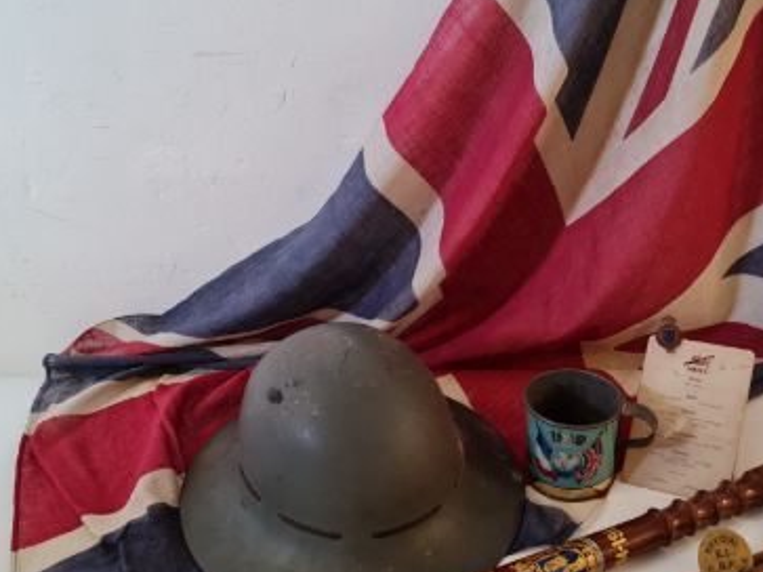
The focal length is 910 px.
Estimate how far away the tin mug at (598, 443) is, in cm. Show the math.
Opposite edges: (581, 369), (581, 501)
Actual size: about 13.2 cm
Apparent size = 501 - 369 = 132 px
Distance = focal length * actual size / apparent size = 910 * 13.2 / 132 = 91.0 cm
